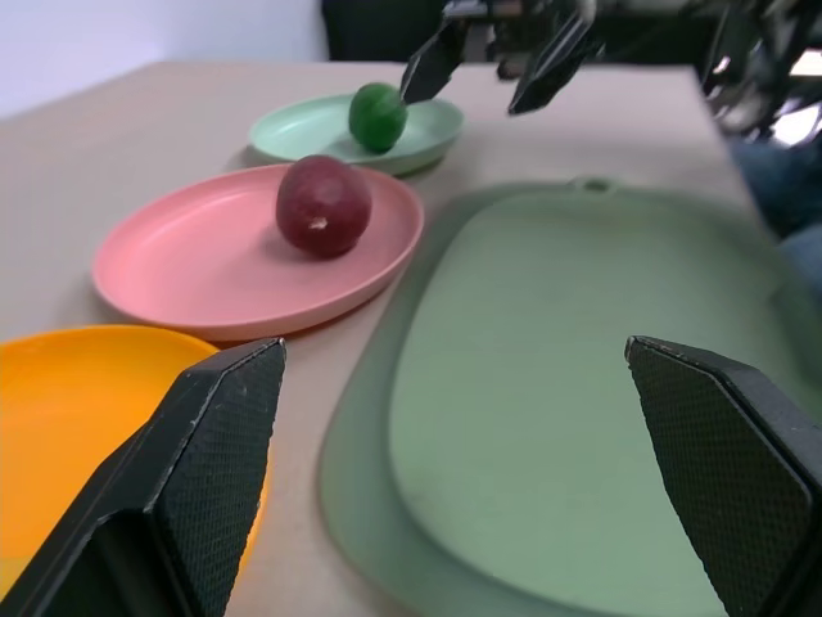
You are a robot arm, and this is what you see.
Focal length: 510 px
How wide is the red-purple fruit @ (324, 196) where the fingers would close on it? Measure in m. Return JSON.
Answer: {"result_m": 0.058}
In this picture, how far from the camera is the red-purple fruit @ (324, 196)? Measure in m. Return JSON.
Answer: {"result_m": 0.302}
Ignore everything else; how wide is the green fruit @ (378, 115)? Measure in m. Return JSON.
Answer: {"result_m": 0.050}
